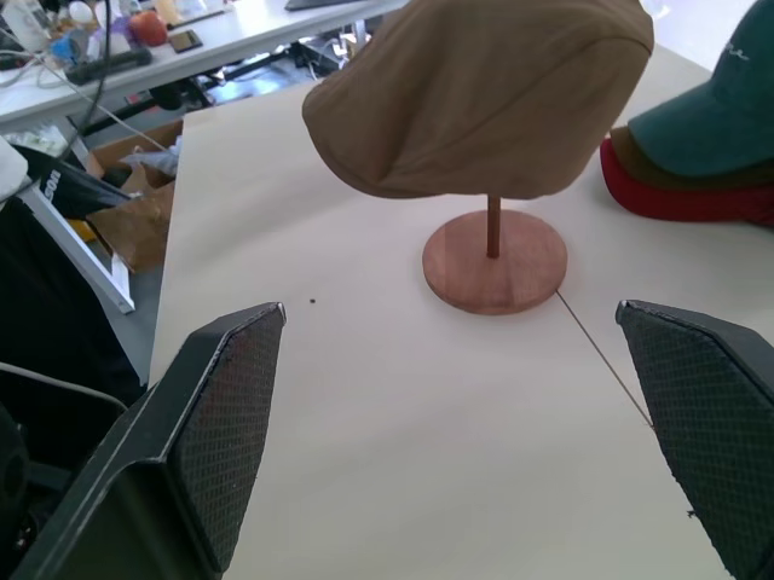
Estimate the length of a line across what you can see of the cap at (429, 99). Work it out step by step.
True size ≈ 20.9 cm
Endpoints: (306, 99), (627, 99)
Size in the image = 627 - 306 = 321 px
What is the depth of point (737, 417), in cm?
6.7
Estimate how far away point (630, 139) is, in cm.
51.6
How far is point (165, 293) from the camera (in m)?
0.52
